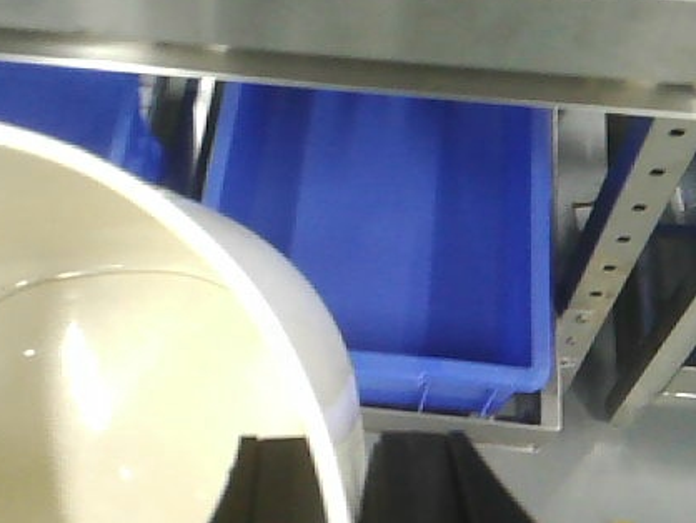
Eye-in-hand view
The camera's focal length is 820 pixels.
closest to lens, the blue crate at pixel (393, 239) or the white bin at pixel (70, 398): the white bin
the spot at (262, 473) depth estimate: 9.9 centimeters
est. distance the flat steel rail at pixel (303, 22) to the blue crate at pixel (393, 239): 49.4 centimeters
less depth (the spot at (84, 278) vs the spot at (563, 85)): the spot at (84, 278)
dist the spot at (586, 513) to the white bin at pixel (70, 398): 100.8 centimeters
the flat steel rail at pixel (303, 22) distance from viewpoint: 47.5 centimeters
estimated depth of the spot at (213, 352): 16.1 centimeters
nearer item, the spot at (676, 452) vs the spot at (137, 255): the spot at (137, 255)
